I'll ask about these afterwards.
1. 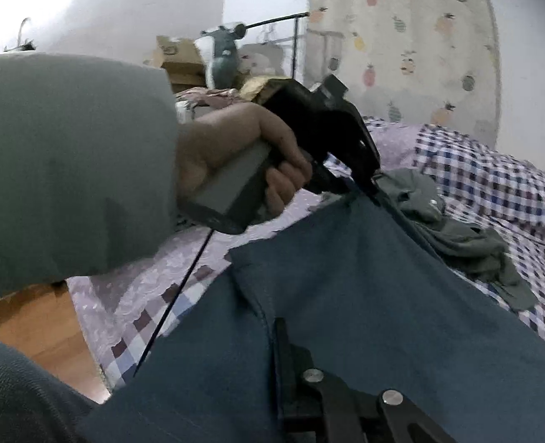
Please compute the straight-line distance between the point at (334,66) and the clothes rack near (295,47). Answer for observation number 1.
around 11.1 inches

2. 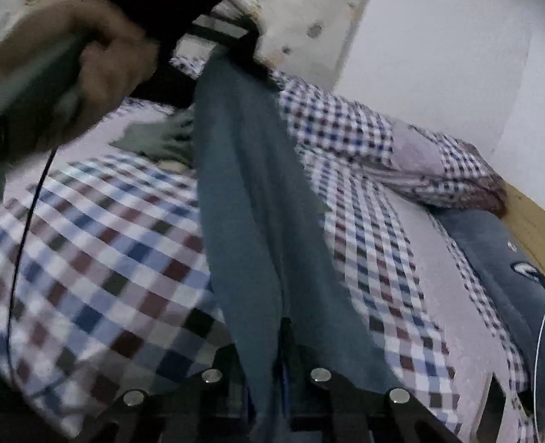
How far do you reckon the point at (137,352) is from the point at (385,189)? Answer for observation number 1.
around 20.2 inches

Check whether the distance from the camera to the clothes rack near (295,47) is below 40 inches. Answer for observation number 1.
no

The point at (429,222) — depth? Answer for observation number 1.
around 16.8 inches

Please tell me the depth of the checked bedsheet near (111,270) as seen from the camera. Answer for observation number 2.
around 10.0 inches

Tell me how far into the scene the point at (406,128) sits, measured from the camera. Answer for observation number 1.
around 33.5 inches

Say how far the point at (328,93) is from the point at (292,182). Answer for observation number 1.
around 3.3 inches

